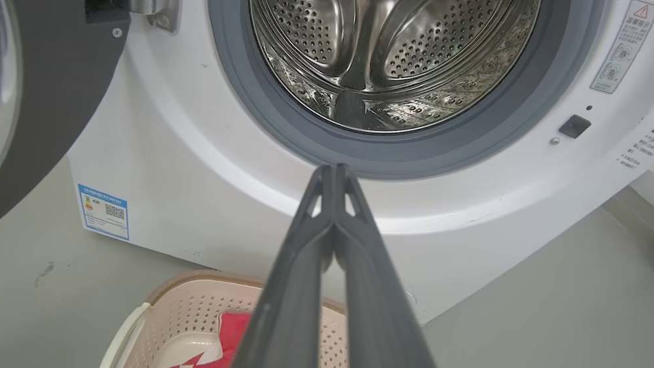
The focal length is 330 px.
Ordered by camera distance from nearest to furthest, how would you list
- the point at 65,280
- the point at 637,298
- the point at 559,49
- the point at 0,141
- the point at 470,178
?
the point at 0,141 → the point at 559,49 → the point at 470,178 → the point at 65,280 → the point at 637,298

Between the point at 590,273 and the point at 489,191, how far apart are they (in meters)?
0.927

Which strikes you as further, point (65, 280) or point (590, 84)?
point (65, 280)

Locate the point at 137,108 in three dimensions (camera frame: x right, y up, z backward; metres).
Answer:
(-0.202, 0.080, -0.346)

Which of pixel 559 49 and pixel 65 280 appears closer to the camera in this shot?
pixel 559 49

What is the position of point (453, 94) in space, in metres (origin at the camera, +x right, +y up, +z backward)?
(0.256, 0.181, -0.638)

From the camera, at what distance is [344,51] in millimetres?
683

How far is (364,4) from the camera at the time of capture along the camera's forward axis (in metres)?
0.607

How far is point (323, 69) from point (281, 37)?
0.111m

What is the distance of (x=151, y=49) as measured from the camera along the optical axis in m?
0.317

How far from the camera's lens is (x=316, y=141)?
1.256 ft

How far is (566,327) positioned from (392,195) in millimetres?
741

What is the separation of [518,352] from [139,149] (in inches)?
32.40

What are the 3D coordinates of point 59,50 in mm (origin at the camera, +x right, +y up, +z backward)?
(-186, 92, -220)

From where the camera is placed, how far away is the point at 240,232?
0.478 metres

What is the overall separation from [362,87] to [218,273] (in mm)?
502

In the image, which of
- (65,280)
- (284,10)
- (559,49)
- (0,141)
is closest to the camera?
(0,141)

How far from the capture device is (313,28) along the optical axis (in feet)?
2.167

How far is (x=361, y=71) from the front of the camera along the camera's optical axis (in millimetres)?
709

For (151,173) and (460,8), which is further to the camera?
(460,8)

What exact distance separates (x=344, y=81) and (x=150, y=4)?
1.693ft

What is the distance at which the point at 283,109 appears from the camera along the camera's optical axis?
37.3 centimetres

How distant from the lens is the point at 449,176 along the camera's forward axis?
39.0cm
